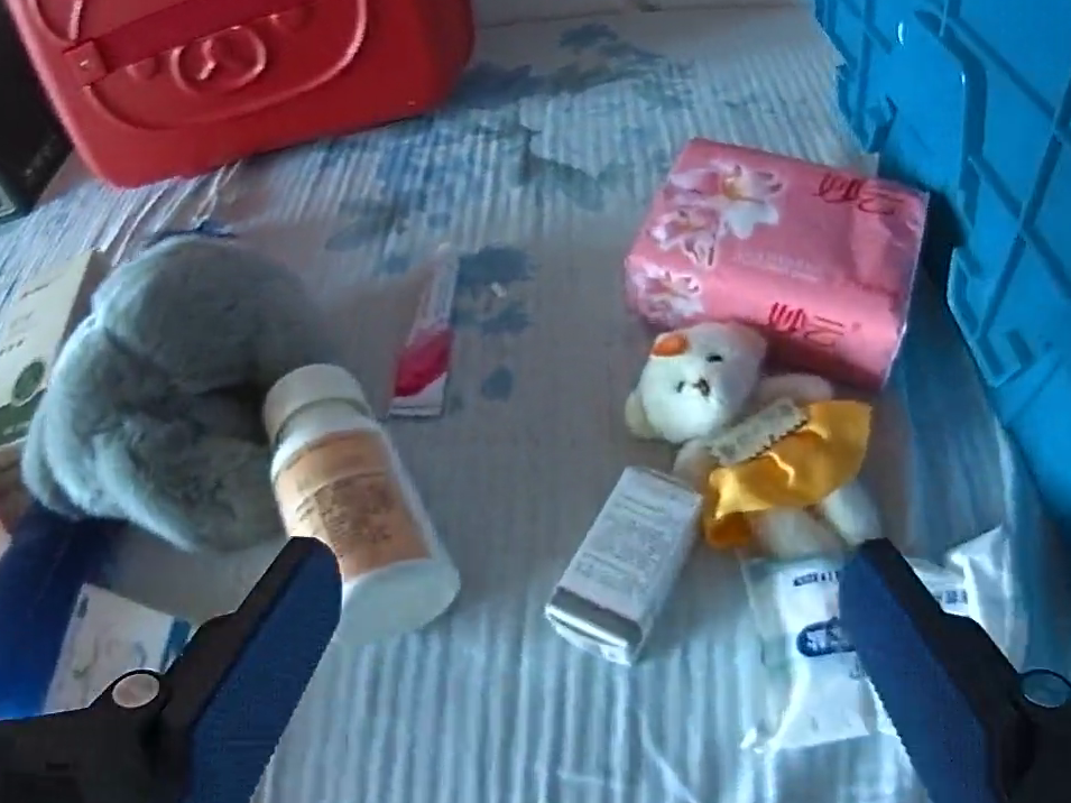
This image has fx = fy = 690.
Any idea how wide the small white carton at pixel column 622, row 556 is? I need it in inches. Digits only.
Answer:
1.2
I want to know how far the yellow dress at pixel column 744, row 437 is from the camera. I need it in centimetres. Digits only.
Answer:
21.2
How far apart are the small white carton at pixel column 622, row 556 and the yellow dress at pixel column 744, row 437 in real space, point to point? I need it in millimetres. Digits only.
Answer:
53
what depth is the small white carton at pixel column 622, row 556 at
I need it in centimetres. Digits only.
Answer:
19.8
